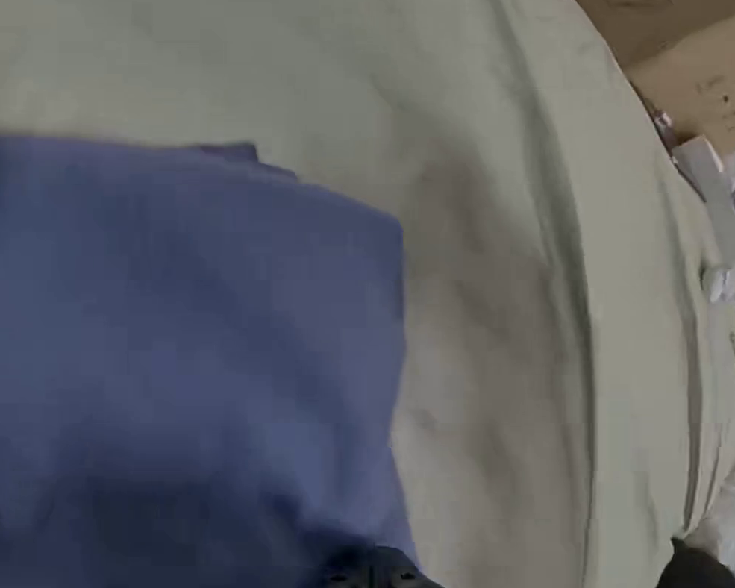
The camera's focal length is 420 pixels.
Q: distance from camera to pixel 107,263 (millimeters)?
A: 82 mm
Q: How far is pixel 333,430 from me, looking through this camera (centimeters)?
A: 10.4 cm
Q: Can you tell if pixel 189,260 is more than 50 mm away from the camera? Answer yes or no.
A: Yes
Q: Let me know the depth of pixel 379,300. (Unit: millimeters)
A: 124 mm
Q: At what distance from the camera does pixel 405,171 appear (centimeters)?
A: 14.6 cm
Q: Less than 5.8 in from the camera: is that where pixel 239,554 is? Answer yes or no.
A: Yes
